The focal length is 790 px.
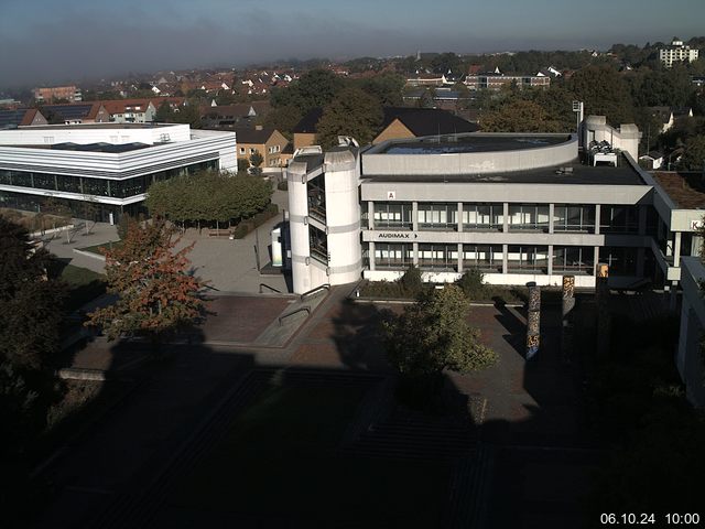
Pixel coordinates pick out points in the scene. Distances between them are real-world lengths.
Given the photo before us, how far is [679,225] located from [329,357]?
1341 cm

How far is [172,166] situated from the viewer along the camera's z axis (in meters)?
59.5

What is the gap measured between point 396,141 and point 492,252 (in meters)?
11.6

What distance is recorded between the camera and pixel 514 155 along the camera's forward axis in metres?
38.3

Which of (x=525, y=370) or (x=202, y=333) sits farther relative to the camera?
(x=202, y=333)

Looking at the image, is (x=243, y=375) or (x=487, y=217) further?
(x=487, y=217)

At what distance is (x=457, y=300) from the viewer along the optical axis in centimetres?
2283

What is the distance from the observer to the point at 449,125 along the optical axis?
74.1 meters

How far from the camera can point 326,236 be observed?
35812 millimetres

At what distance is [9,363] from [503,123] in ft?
147

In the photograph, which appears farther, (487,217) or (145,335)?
(487,217)

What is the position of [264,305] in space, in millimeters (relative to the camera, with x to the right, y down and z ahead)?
(-3824, 1804, 34406)

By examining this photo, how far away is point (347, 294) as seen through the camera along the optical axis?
34.9m

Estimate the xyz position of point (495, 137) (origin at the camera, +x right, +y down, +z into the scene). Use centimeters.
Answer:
(860, -767, 4750)

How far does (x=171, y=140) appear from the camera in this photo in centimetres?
6669

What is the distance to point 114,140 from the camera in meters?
65.9

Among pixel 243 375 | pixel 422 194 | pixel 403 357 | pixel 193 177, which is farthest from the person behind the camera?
pixel 193 177

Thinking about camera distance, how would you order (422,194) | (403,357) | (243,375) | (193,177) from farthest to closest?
(193,177), (422,194), (243,375), (403,357)

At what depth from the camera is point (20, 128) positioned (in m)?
74.9

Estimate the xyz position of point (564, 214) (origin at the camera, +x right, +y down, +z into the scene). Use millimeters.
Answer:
(9418, -2226, 35000)

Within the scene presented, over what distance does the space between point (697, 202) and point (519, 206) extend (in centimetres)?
753

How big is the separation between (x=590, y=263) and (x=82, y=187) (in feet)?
126

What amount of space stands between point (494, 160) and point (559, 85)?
3722 cm
